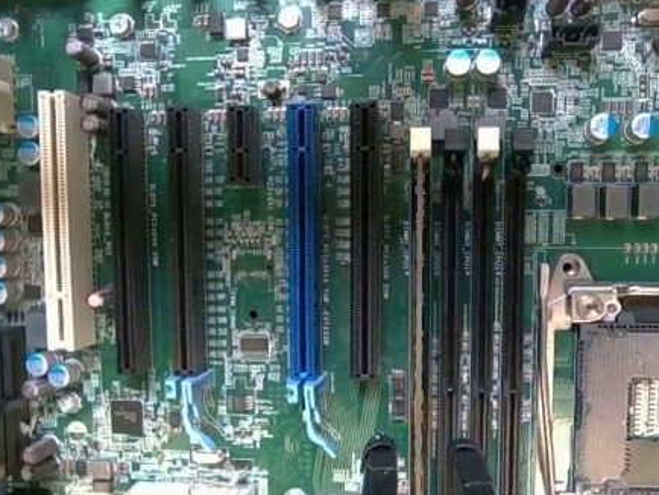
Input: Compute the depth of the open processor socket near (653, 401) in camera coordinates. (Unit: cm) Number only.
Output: 18.8
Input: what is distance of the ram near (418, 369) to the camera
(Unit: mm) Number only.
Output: 198
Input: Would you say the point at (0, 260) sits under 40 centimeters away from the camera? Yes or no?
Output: Yes
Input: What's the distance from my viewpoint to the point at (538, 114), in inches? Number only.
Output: 7.6
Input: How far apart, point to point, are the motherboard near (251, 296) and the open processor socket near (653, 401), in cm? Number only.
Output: 14.0
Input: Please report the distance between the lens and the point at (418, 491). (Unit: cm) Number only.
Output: 19.8
